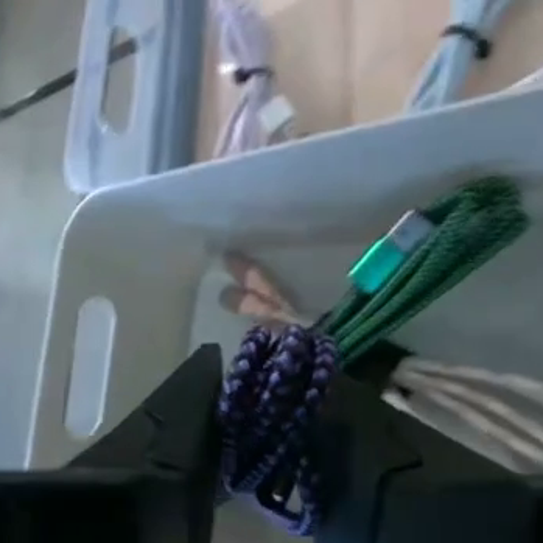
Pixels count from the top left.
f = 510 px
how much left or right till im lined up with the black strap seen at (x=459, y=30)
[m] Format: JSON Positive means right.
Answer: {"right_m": 0.083}
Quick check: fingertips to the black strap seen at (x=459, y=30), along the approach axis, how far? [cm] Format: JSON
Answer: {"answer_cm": 11.8}
